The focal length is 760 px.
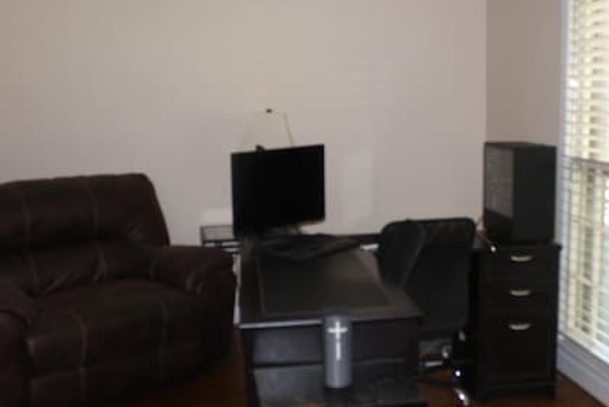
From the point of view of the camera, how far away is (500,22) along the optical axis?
14.8ft

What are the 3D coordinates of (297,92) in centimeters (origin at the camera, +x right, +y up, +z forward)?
(-4, 68, 467)

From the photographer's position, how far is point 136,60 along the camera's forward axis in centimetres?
455

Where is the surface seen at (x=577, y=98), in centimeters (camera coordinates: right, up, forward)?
(133, 51, 365)

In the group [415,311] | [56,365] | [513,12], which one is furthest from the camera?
[513,12]

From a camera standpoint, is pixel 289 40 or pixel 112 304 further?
pixel 289 40

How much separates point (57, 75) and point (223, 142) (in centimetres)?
104

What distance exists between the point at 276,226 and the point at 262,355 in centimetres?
138

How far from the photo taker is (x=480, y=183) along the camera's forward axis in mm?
4849

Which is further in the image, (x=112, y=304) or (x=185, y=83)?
(x=185, y=83)

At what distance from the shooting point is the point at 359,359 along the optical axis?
2.57 metres

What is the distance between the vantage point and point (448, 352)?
12.3 ft

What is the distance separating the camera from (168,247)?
14.2 ft

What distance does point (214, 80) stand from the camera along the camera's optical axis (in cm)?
461

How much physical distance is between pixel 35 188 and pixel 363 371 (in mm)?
2389

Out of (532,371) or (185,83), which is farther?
(185,83)

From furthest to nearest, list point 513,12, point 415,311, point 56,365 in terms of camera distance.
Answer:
point 513,12 > point 56,365 > point 415,311

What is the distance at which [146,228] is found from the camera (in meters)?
4.41

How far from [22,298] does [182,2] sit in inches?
78.2

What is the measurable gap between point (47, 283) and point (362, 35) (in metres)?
2.32

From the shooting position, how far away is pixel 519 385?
3.65 metres

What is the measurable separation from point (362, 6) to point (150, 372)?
8.10 ft

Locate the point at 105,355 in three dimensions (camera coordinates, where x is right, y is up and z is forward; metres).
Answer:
(-0.93, -0.71, 3.61)
